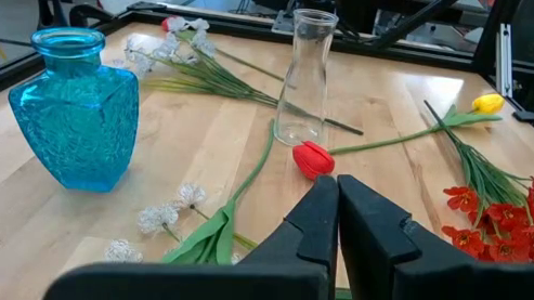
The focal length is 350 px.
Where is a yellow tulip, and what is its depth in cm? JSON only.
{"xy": [487, 103], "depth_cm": 53.9}
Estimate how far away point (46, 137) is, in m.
0.260
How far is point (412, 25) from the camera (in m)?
0.716
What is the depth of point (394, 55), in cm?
74.0
